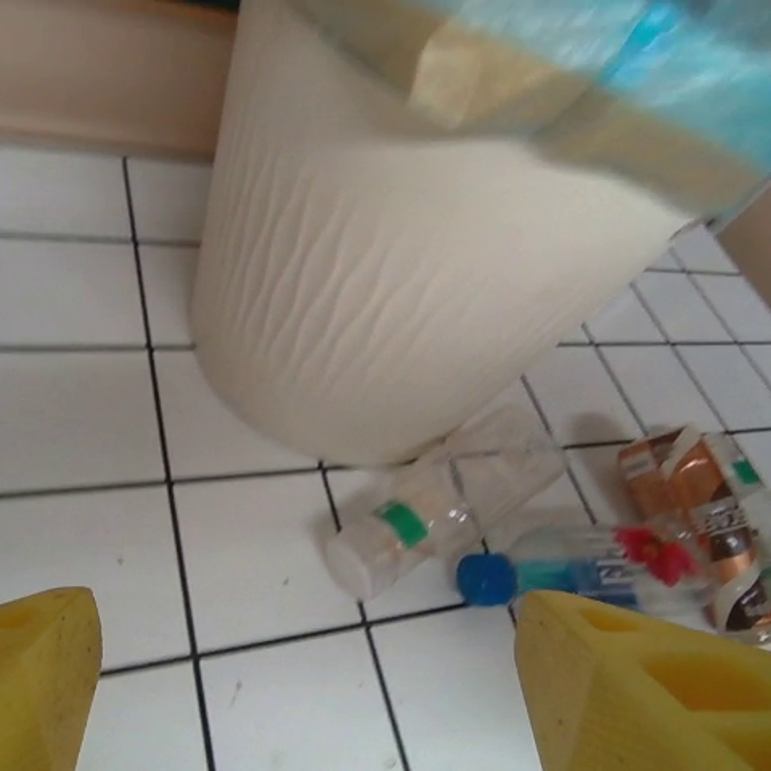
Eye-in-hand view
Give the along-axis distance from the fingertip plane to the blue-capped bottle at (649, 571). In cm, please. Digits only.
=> 22.1
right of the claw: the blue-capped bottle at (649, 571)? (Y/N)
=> Y
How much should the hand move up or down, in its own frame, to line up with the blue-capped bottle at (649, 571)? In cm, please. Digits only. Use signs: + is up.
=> -19.2
